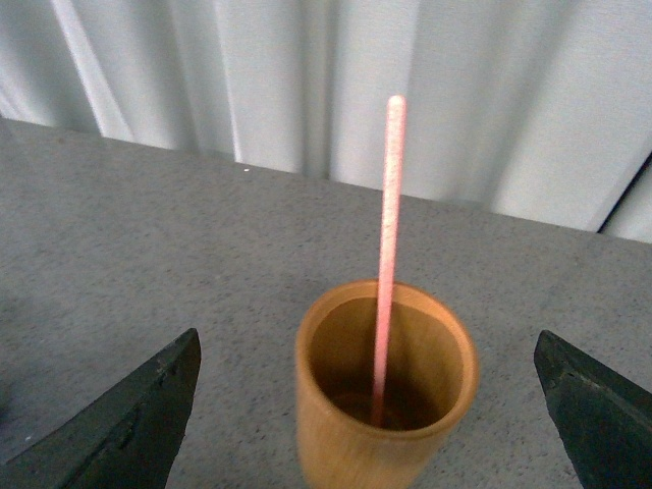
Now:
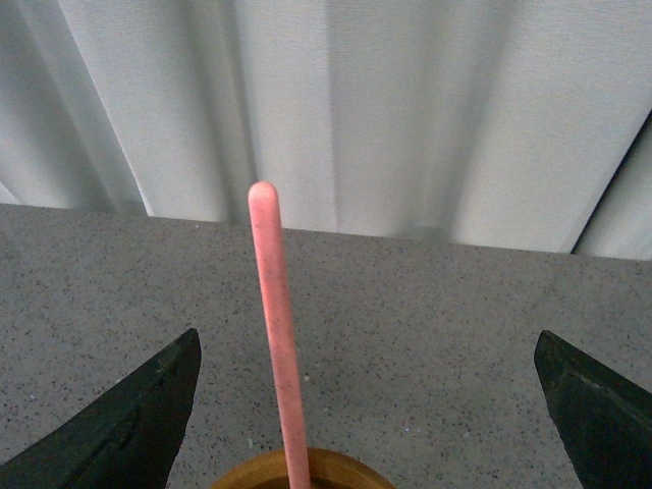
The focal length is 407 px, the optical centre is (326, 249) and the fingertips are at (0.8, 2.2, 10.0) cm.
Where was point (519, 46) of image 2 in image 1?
[570, 43]
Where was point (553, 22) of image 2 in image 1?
[601, 26]
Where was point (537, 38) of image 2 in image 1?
[586, 37]
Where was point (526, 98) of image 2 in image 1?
[571, 87]
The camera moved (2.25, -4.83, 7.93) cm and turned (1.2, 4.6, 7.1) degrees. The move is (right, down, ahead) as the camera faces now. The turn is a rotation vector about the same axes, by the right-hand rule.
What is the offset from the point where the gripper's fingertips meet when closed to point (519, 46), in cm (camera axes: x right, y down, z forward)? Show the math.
Match in image 1: (570, 43)
Lens distortion: small, but the shift is too small to rely on once the turn is undone
Depth ≈ 26.9 cm
Right of the camera ≈ 12.9 cm
Down from the camera ≈ -13.6 cm
Offset = (right, down, depth) - fingertips = (12.9, -13.6, 26.9) - (0.8, 2.2, 10.0) = (12.1, -15.8, 16.9) cm
Would closing now pinch that exact spot? no
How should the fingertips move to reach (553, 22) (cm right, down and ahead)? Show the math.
Match in image 1: (601, 26)
Lens distortion: small
Without the rotation = (601, 26) rotated by (-1.2, -4.6, -7.1) degrees = (526, 18)
Disparity in x = 526 - 553 = -27 px
Pixels from centre = 526 - 326 = 200 px
Depth = (focal length · move right - pixels from centre · move ahead) / disparity = (407 · 2.25 - 200 · 7.93) / (-27) = (915.75 - 1586) / (-27) = -670.25 / (-27) = 24.8 cm
Right of the camera ≈ 14.0 cm
Down from the camera ≈ -14.0 cm
Offset = (right, down, depth) - fingertips = (14.0, -14.0, 24.8) - (0.8, 2.2, 10.0) = (13.2, -16.2, 14.8) cm
Would closing now pinch that exact spot? no
